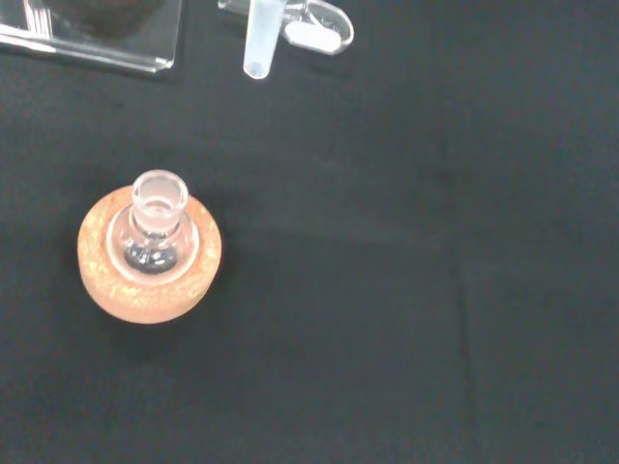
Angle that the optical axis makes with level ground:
61°
